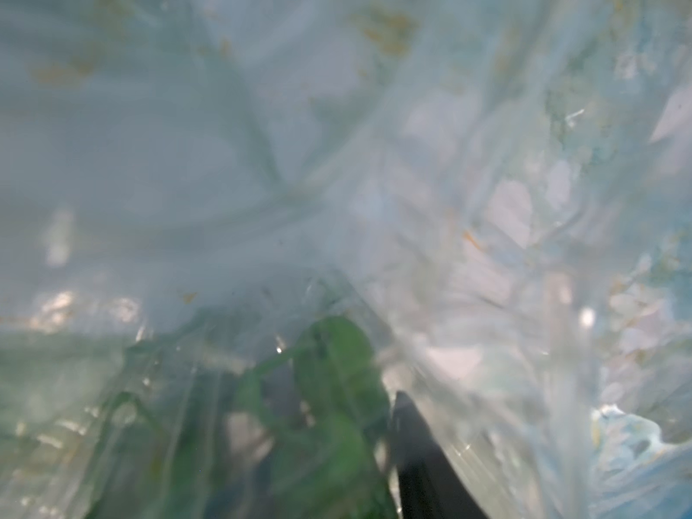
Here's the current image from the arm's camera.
camera proximity the spot at pixel (194, 240) vs the spot at pixel (632, 215) = spot at pixel (194, 240)
the spot at pixel (335, 190) distance from lens (centimetres) = 8
farther of the spot at pixel (457, 271) and the spot at pixel (195, 329) = spot at pixel (457, 271)
the spot at pixel (22, 321) distance from viewpoint (centimetres) = 6
the spot at pixel (664, 166) distance from viewpoint (centimetres) = 12
